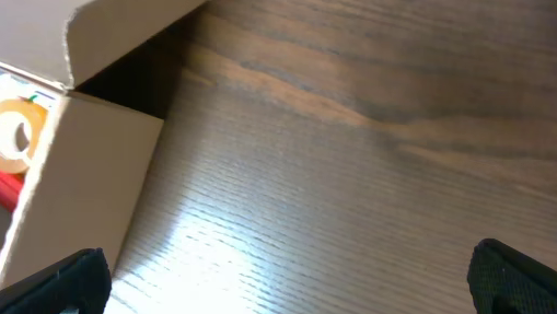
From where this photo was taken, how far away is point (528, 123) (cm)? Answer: 22.1 cm
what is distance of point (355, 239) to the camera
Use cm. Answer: 24.0 cm
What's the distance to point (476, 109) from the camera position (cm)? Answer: 22.7 cm
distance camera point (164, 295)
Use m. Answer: 0.263 m
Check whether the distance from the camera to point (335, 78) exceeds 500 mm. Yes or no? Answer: no
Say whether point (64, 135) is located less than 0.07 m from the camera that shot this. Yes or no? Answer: no
